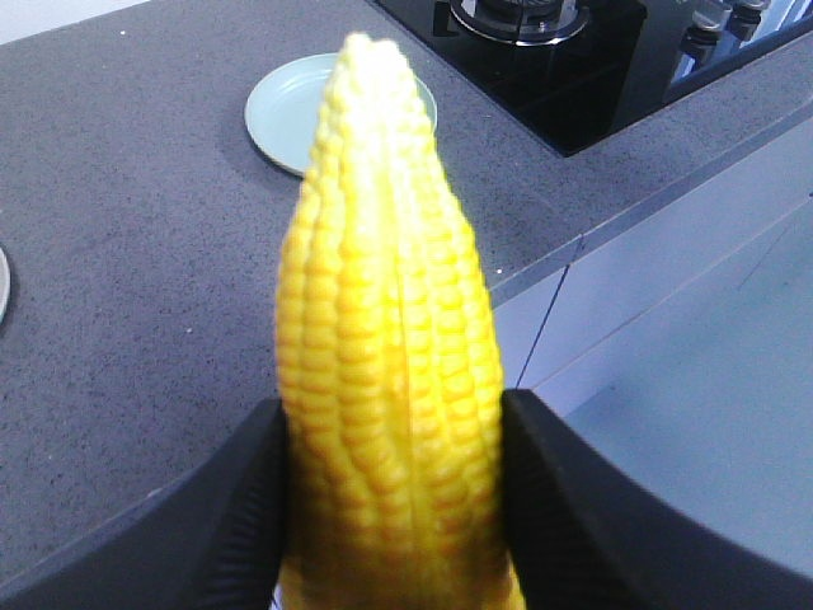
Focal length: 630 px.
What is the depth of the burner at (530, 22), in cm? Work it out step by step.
True span ≈ 16.2 cm
Endpoints: (461, 22), (586, 22)
Span in pixels = 586 − 461 = 125 px
Depth = focal length × true span ÷ span in pixels = 630 × 16.2 ÷ 125 = 81.6 cm
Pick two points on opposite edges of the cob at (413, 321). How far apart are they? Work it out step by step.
True span ≈ 3.7 cm
Endpoints: (275, 324), (491, 320)
Span in pixels = √((491 − 275)² + (324 − 320)²) = 216 px
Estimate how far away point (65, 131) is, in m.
0.66
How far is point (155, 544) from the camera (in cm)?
7.3
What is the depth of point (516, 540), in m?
0.10
